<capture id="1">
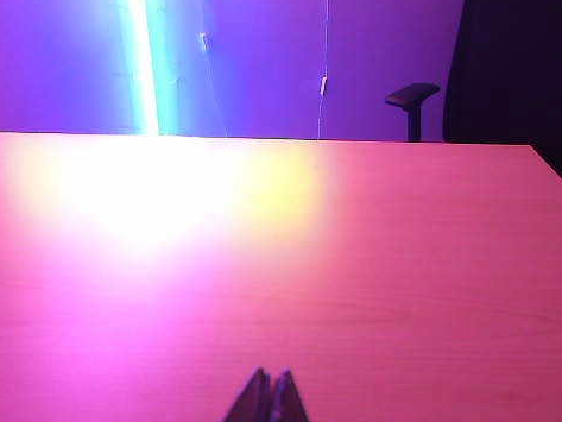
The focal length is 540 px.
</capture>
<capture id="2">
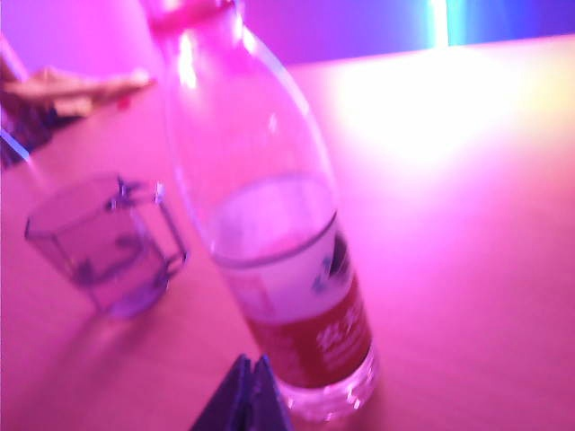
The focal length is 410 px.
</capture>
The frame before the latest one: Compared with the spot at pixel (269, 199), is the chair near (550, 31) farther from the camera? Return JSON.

{"estimate": true}

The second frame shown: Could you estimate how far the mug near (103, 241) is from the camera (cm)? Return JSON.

{"estimate_cm": 31.4}

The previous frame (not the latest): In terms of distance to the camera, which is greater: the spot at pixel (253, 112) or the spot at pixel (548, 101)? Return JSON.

{"estimate": "spot at pixel (253, 112)"}

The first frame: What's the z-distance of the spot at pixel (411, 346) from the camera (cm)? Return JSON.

{"estimate_cm": 36.7}

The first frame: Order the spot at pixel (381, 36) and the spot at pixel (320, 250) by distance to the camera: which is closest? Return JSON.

{"estimate": "spot at pixel (320, 250)"}

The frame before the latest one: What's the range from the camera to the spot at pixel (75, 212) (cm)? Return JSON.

{"estimate_cm": 55.3}

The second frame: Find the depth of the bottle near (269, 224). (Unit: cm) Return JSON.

{"estimate_cm": 15.1}

